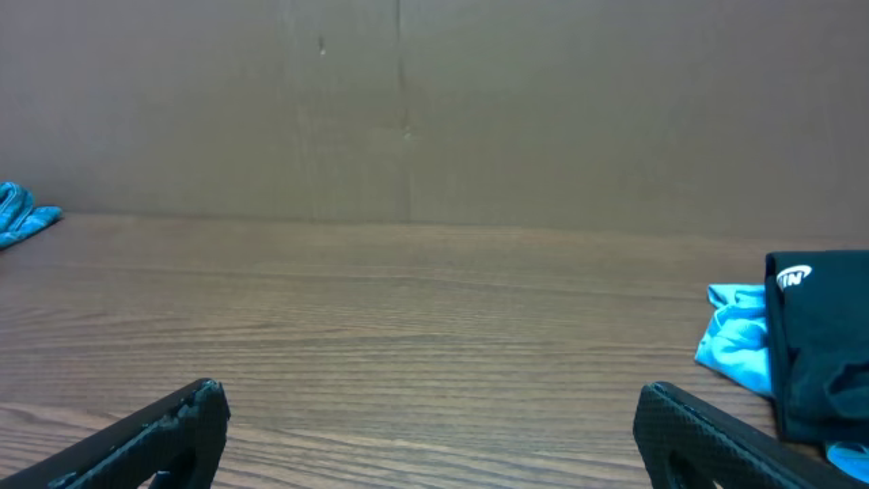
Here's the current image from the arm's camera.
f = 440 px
Please report the distance between the lens and the white logo. In mm, please. Number only.
Answer:
352
In this picture, the white logo is left of the gripper or right?
Answer:
right
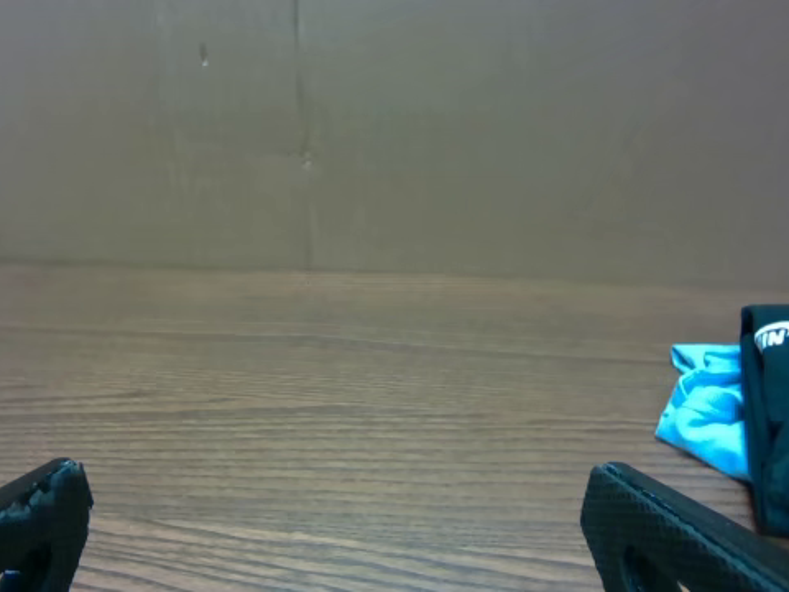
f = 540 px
Please report the distance between the lens and the white logo. In mm, please. Number only.
Answer:
352
In this picture, the white logo is left of the gripper or right?
Answer:
right
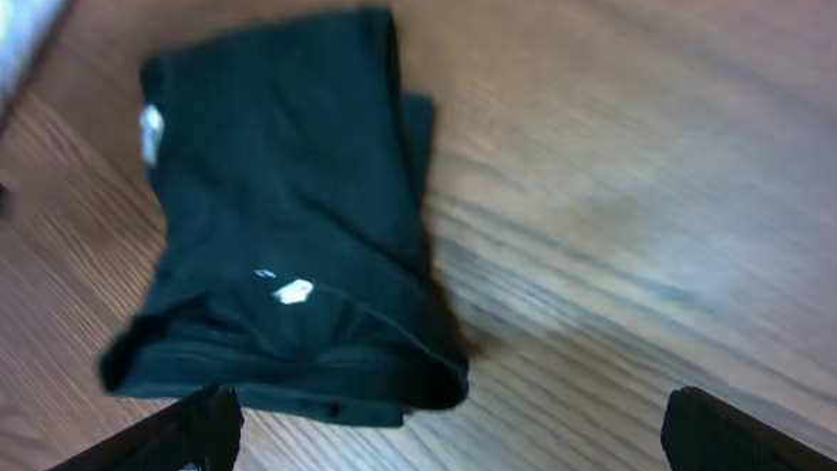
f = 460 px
Please report the distance between the lens and the black T-shirt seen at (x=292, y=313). In mm, please. Number only.
Answer:
206
In this picture, the black T-shirt is left of the gripper or right?
Answer:
left
